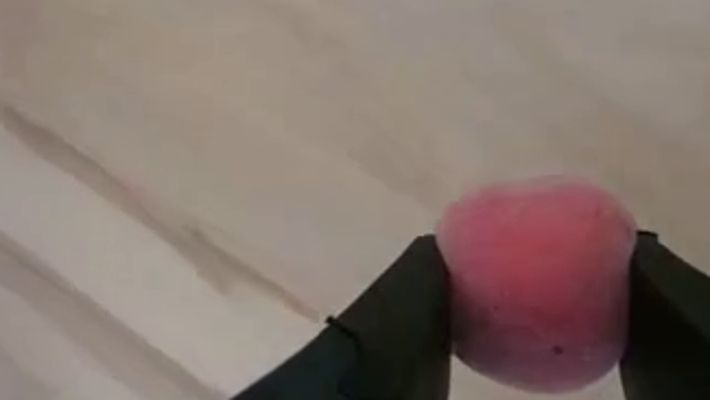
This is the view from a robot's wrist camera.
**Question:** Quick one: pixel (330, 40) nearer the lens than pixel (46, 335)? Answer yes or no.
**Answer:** yes

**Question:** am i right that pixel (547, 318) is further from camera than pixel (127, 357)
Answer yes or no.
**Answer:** no

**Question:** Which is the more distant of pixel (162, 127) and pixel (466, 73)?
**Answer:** pixel (162, 127)

